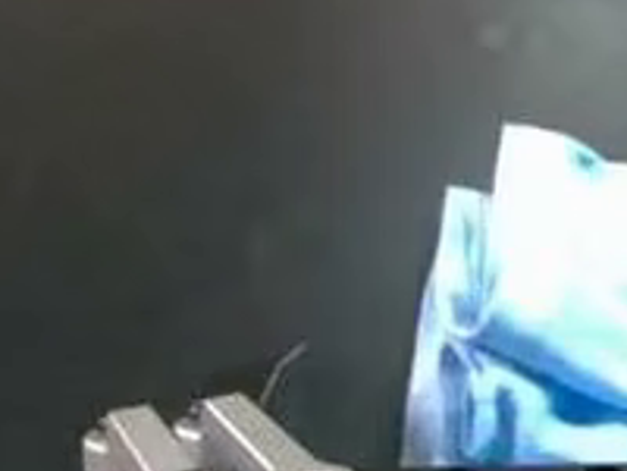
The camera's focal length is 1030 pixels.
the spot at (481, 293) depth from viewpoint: 24 centimeters
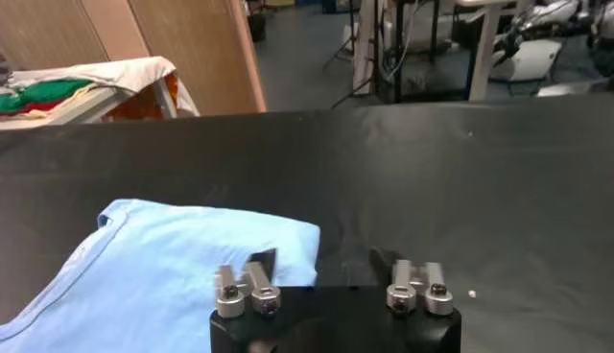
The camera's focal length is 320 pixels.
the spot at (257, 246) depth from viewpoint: 31 centimeters
